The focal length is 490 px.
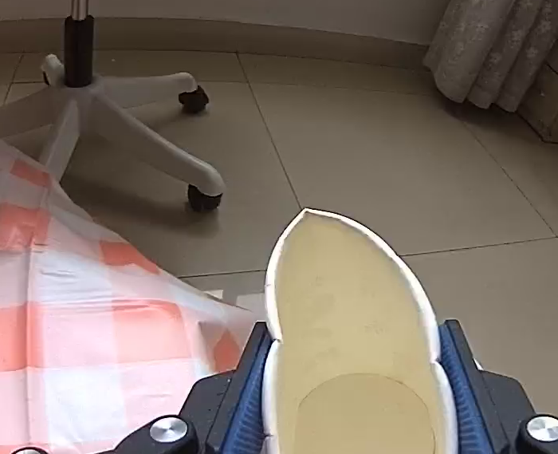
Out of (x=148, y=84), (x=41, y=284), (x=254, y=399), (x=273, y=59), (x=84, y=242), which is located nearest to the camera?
(x=254, y=399)

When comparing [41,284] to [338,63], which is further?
[338,63]

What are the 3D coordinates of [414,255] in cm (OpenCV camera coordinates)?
(24.8, 5.4, 88.4)

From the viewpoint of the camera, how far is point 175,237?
31.35 inches

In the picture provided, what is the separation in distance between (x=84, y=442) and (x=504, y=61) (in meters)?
1.33

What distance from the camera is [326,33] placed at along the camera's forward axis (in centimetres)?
134.7

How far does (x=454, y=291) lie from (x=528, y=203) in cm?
42.7

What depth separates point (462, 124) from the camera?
1.31 meters

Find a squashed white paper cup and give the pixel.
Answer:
(358, 406)

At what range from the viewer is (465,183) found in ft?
3.59

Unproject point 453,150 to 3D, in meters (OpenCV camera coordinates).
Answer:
(0.441, -0.196, 1.188)

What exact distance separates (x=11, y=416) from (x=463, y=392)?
1.040 feet

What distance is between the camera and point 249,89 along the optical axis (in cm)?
118.2

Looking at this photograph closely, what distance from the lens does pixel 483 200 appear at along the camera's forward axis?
3.462 feet

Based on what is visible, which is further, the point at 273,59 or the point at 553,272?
the point at 273,59

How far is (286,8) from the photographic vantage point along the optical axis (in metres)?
1.28

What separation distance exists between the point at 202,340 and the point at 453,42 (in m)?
1.17

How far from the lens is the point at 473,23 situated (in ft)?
3.79
